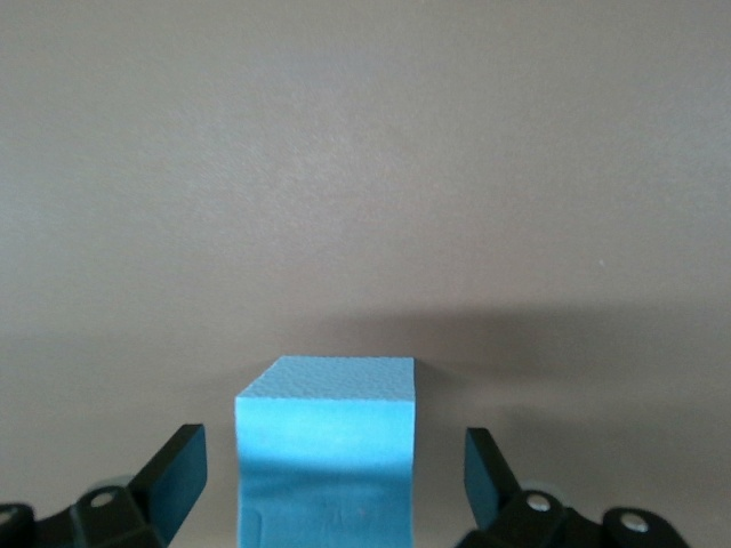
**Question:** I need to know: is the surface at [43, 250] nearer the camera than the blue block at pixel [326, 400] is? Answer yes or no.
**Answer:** no

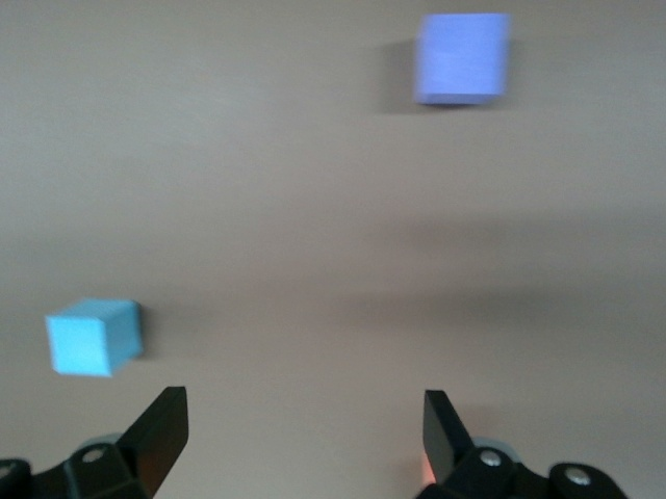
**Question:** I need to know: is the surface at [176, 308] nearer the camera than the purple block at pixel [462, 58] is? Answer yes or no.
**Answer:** no

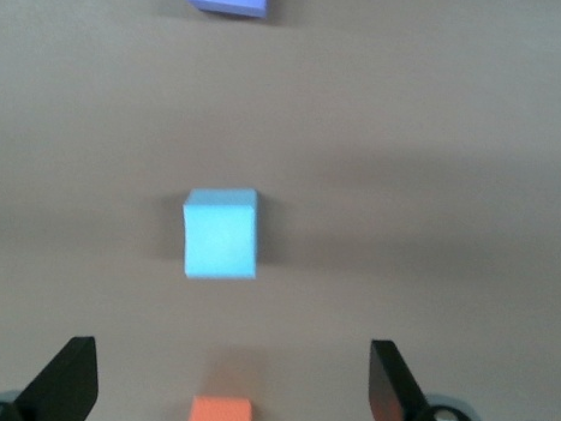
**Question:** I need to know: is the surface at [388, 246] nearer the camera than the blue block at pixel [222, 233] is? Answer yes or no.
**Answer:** no

